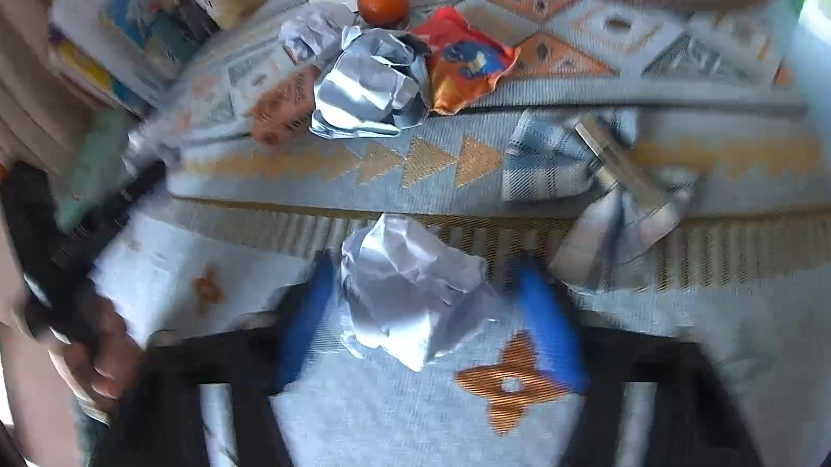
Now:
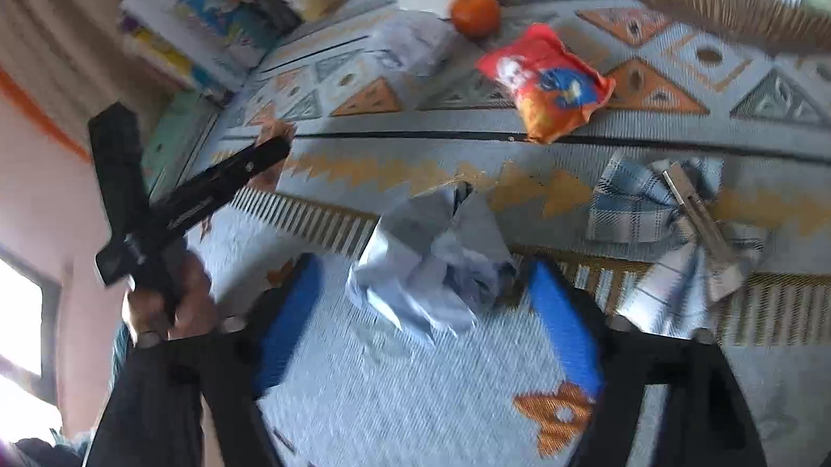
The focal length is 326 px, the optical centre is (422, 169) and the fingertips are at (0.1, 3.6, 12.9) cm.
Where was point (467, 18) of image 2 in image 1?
[375, 8]
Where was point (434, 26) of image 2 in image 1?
[344, 14]
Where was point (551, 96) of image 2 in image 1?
[456, 67]
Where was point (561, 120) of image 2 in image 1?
[467, 89]
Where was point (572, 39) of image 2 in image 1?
[478, 19]
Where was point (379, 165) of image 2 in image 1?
[293, 156]
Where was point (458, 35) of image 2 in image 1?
[366, 24]
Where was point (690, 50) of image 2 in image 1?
[598, 20]
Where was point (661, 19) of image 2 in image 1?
out of view
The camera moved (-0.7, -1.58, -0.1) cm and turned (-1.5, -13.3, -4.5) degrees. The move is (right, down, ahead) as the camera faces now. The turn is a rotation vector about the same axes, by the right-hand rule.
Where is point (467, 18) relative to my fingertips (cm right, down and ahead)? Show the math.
Same point in image 1: (375, 8)
Lens distortion: too large to triangulate
Estimated depth: about 21.1 cm
Right of the camera: about 3.1 cm
Down from the camera: about -10.6 cm
Offset = (right, down, depth) - fingertips = (3.1, -10.6, 21.1) - (0.1, 3.6, 12.9) = (3.0, -14.2, 8.2) cm
Would closing now pinch that exact spot? no
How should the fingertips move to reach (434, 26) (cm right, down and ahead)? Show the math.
Same point in image 1: (344, 14)
Lens distortion: too large to triangulate
Estimated depth: about 21.6 cm
Right of the camera: about 0.8 cm
Down from the camera: about -10.1 cm
Offset = (right, down, depth) - fingertips = (0.8, -10.1, 21.6) - (0.1, 3.6, 12.9) = (0.7, -13.7, 8.7) cm
Would closing now pinch that exact spot? no
